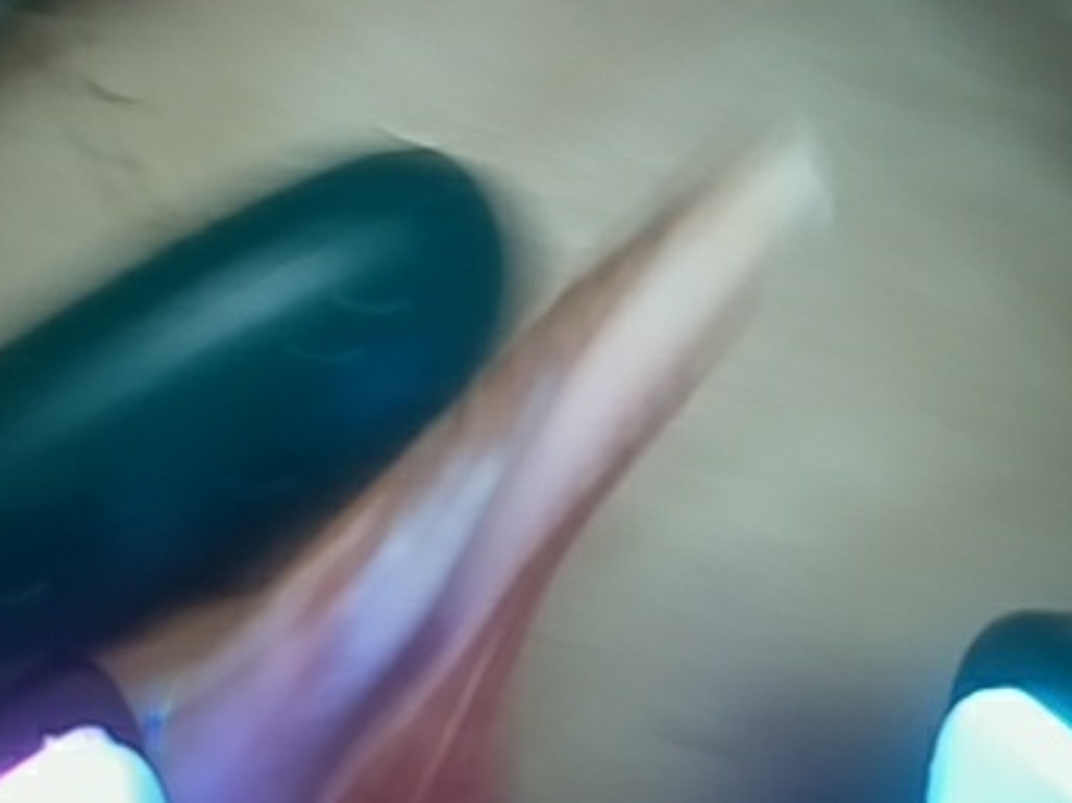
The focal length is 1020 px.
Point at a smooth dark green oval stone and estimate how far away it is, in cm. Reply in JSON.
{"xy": [183, 418], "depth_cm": 7.5}
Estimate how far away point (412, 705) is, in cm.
8.9
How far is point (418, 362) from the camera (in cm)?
8.1
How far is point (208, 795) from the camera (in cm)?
8.6
